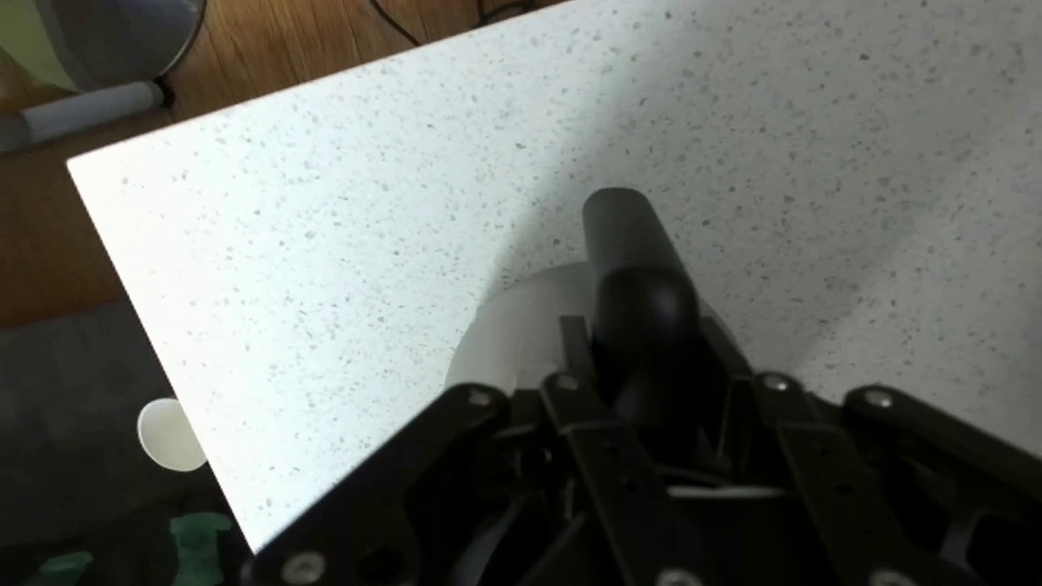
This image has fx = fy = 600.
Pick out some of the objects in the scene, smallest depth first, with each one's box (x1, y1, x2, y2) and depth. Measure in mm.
1. white cup: [137, 398, 207, 472], 658 mm
2. gray cylindrical tube: [0, 82, 167, 154], 1142 mm
3. green plastic object: [0, 0, 77, 91], 1155 mm

